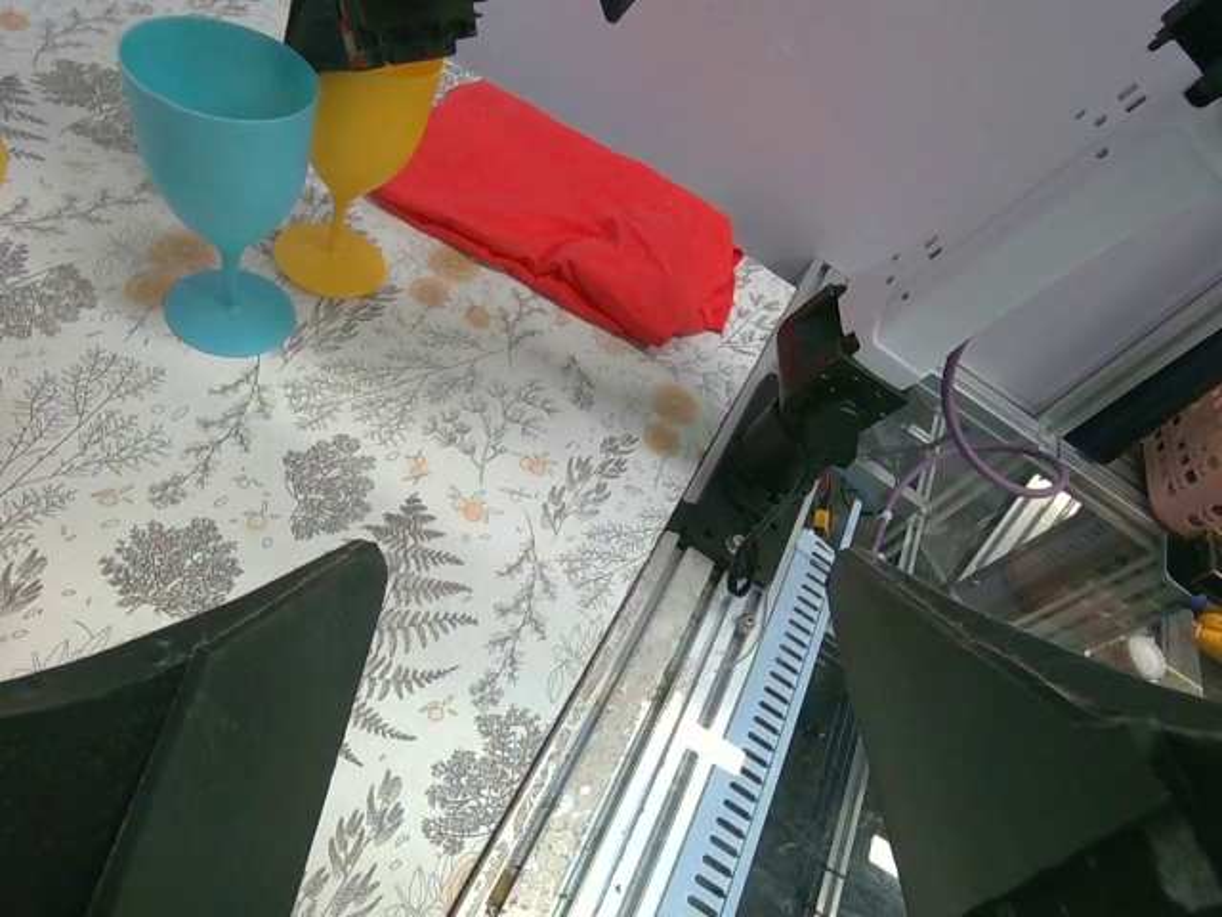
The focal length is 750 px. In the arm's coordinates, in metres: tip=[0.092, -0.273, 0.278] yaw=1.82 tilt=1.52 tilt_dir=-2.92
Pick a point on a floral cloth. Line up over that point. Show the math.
Floral cloth: at (440, 419)
Going straight down, the gripper lands at: (395, 826)
Gap right in the image ~ -0.013 m (as if seen from straight overhead; perspective puts the point's pixel right of the landing spot)
Gap up in the image ~ 0.246 m
Image right, in the arm's axes = (cos(yaw), sin(yaw)) = (cos(1.82), sin(1.82)) = (-0.247, 0.969)
Image up, in the arm's axes = (-sin(yaw), cos(yaw)) = (-0.969, -0.247)
Move = gap right * image right + gap up * image up = -0.013 * (-0.247, 0.969) + 0.246 * (-0.969, -0.247) = (-0.235, -0.073) m
Target = tip + move = (0.092, -0.273) + (-0.235, -0.073) = (-0.143, -0.346) m
Length of the move = sqrt((-0.235)**2 + (-0.073)**2) = 0.246 m
Lined up to begin with (within 0.02 m)? 0.246 >= 0.02, so no
